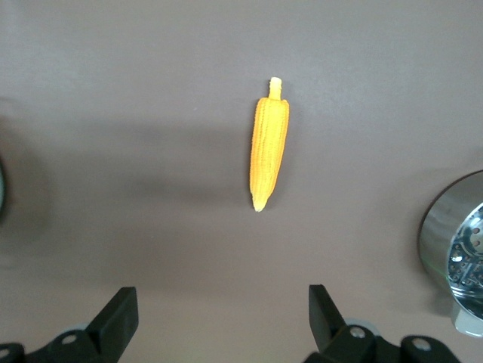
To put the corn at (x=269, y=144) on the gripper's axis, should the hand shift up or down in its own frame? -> Move up.
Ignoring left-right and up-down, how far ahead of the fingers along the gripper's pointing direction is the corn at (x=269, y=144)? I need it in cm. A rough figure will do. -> Looks like 28 cm.
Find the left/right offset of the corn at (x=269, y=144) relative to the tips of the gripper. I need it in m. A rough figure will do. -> 0.05 m to the right.
